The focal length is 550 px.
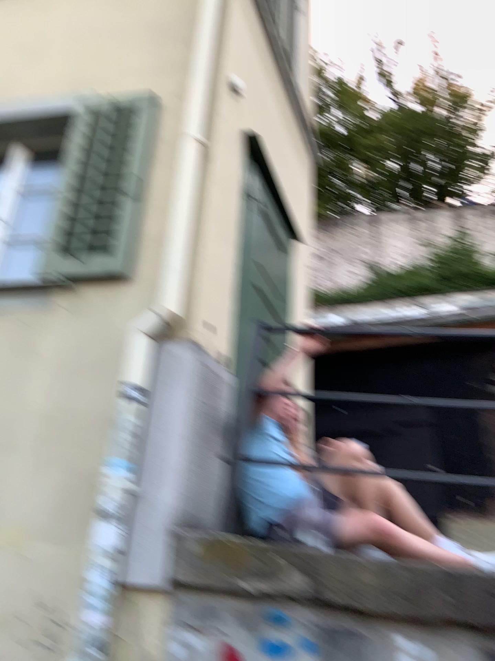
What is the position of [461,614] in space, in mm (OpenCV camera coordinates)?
(687, 929, 1757)

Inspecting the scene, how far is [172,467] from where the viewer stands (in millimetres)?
2148

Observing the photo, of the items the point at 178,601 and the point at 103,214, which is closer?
the point at 178,601

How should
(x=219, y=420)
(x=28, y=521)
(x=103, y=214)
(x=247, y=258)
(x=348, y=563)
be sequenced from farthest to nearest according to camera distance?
(x=247, y=258)
(x=103, y=214)
(x=219, y=420)
(x=28, y=521)
(x=348, y=563)

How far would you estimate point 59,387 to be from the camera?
2.47 metres

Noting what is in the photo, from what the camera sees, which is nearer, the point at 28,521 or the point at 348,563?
the point at 348,563

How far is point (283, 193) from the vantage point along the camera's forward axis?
13.2 ft

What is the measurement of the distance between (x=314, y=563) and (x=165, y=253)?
5.08ft

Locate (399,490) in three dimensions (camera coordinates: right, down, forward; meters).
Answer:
(0.81, 0.89, 2.92)

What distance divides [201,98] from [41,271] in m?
1.29

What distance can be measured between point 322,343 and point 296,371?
0.18 meters

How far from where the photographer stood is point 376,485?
272 cm

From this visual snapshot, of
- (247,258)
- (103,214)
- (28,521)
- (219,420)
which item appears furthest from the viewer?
(247,258)

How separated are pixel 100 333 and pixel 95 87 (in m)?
1.77

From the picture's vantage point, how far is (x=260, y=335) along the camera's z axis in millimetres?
2570

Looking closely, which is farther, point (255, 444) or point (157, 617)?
point (255, 444)

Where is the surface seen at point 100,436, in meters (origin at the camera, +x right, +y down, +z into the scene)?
(-0.62, 0.48, 2.32)

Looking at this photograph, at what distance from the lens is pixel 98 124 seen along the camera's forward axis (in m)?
3.20

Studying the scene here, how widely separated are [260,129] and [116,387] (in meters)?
2.17

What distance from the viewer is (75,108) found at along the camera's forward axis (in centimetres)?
335

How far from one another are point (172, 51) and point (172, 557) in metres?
2.93

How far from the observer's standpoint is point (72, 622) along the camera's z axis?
2010 mm

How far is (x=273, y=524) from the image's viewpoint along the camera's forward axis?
2.44 m
